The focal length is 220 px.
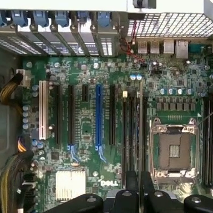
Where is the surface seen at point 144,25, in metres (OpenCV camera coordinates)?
(0.041, -0.086, 0.232)

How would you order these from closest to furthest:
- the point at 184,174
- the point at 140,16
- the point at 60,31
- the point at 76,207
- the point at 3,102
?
the point at 76,207 < the point at 140,16 < the point at 60,31 < the point at 3,102 < the point at 184,174

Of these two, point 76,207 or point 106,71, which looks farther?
point 106,71

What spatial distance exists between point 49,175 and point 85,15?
239 millimetres

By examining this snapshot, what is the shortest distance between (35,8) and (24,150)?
0.616ft

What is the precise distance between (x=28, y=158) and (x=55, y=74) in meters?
0.131

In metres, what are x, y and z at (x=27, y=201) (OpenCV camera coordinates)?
(-0.116, 0.141, 0.325)

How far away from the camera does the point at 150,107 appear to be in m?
0.331

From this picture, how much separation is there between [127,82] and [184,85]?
87mm

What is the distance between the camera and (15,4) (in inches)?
7.24

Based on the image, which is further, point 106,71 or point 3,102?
point 106,71

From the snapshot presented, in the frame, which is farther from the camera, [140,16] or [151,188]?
[140,16]

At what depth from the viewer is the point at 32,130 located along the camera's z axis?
33.8 centimetres

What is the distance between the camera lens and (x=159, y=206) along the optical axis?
0.092 m

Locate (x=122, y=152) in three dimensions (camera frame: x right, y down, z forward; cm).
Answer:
(2.5, 7.1, 33.0)

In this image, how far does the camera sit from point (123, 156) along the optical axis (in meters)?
0.330

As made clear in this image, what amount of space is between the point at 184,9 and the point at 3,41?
7.99 inches

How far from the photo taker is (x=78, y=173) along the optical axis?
13.03 inches

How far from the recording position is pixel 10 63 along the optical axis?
318mm

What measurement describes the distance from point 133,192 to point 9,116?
0.831 feet

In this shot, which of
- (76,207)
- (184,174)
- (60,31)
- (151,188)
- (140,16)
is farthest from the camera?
(184,174)

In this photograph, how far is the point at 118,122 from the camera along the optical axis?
13.14 inches

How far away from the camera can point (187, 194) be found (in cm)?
32.7
